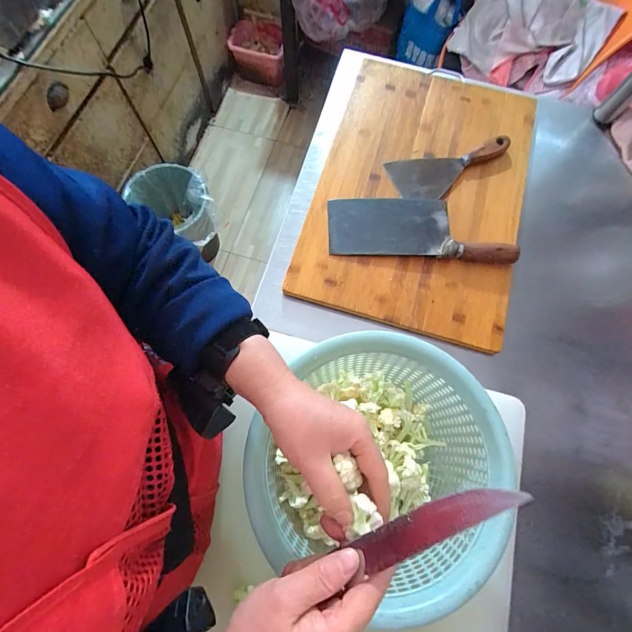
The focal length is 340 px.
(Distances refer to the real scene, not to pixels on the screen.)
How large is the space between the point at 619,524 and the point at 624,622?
187 millimetres

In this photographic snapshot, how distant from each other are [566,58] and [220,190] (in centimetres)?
121.2

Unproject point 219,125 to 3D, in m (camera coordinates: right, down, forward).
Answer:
(-0.441, -0.871, 1.559)

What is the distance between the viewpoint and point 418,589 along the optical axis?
1.112 ft

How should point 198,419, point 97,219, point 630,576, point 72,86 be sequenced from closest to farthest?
point 97,219, point 198,419, point 630,576, point 72,86

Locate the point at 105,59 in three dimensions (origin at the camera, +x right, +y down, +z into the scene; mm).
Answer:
(-588, -716, 952)

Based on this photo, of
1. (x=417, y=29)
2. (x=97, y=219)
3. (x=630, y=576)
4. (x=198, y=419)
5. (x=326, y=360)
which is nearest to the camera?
(x=97, y=219)

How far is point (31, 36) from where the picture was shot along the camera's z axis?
0.772 meters

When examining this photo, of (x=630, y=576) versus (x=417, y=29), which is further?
(x=417, y=29)

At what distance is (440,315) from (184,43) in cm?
136.4

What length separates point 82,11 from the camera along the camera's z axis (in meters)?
0.860

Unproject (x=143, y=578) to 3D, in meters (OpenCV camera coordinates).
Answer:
(-0.113, 0.172, 0.223)

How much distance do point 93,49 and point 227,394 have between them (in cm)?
111.2

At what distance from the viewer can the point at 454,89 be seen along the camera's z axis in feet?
2.055

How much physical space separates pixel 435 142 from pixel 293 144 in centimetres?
108.7

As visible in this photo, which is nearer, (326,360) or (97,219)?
(97,219)

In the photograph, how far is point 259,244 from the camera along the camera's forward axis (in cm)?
141.6

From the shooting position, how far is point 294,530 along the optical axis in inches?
14.66

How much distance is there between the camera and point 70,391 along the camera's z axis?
17.8cm

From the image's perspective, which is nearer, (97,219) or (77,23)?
(97,219)

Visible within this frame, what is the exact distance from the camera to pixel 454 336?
0.503 m

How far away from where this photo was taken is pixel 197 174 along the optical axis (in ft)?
3.704

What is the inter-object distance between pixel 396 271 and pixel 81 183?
40.4 cm
